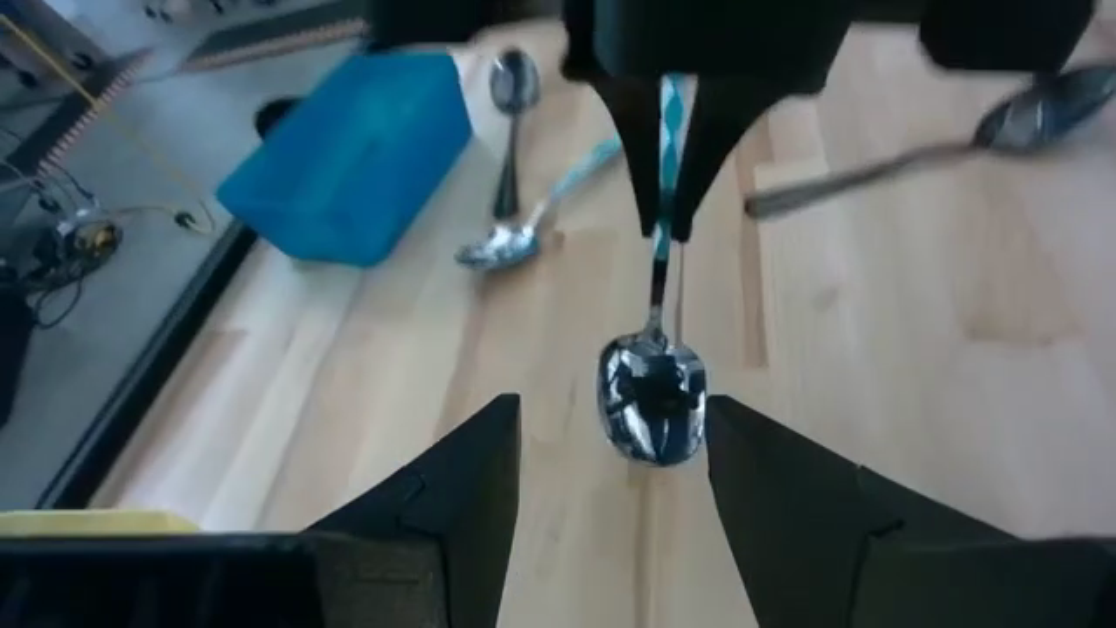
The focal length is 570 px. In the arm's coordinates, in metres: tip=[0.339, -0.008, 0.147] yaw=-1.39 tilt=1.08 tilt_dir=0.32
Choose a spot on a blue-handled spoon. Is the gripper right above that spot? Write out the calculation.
Blue-handled spoon: at (534, 217)
Going straight down, the gripper lands at: (688, 616)
Offset right in the picture ≈ -0.069 m
Offset up in the picture ≈ 0.255 m
Picture right, in the arm's axes = (cos(yaw), sin(yaw)) = (cos(-1.39), sin(-1.39)) = (0.180, -0.984)
Picture up, in the arm's axes = (-sin(yaw), cos(yaw)) = (0.984, 0.180)
Move = offset right × picture right + offset up × picture up = -0.069 × (0.180, -0.984) + 0.255 × (0.984, 0.180) = (0.238, 0.114) m
Goal = tip + move = (0.339, -0.008) + (0.238, 0.114) = (0.577, 0.106) m
Length of the move = √(0.238² + 0.114²) = 0.264 m
Lined up (within 0.02 m)? 0.264 ≥ 0.02, so no
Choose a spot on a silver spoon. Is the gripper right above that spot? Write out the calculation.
Silver spoon: at (511, 105)
Going straight down, the gripper lands at: (688, 616)
Offset right in the picture ≈ -0.092 m
Offset up in the picture ≈ 0.399 m
Picture right, in the arm's axes = (cos(yaw), sin(yaw)) = (cos(-1.39), sin(-1.39)) = (0.180, -0.984)
Picture up, in the arm's axes = (-sin(yaw), cos(yaw)) = (0.984, 0.180)
Move = offset right × picture right + offset up × picture up = -0.092 × (0.180, -0.984) + 0.399 × (0.984, 0.180) = (0.376, 0.162) m
Goal = tip + move = (0.339, -0.008) + (0.376, 0.162) = (0.715, 0.154) m
Length of the move = √(0.376² + 0.162²) = 0.409 m
Lined up (within 0.02 m)? 0.409 ≥ 0.02, so no
